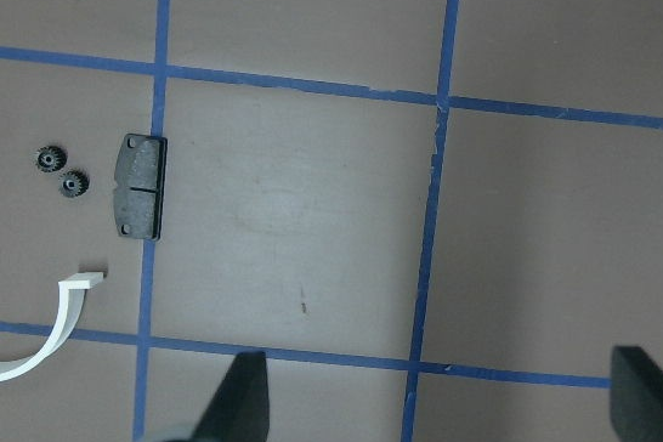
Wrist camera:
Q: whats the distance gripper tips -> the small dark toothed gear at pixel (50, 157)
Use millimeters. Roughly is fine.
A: ~440 mm
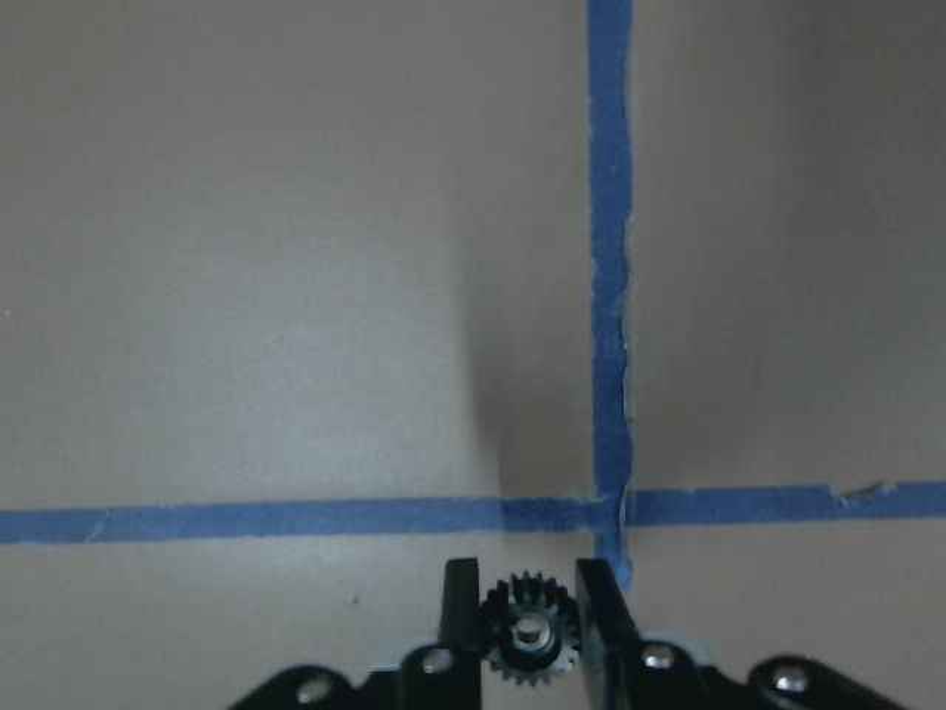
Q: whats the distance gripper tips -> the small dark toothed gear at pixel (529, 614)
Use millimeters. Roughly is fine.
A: ~11 mm
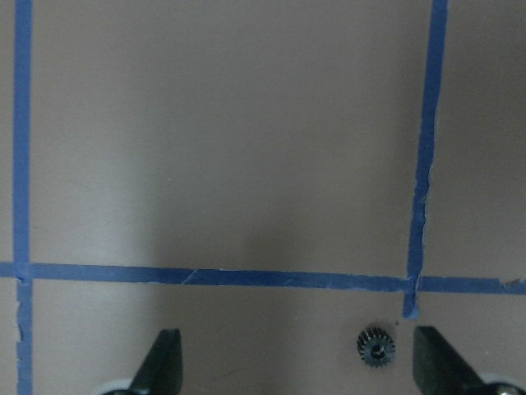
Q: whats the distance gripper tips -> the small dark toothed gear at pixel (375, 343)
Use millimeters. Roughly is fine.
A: ~101 mm
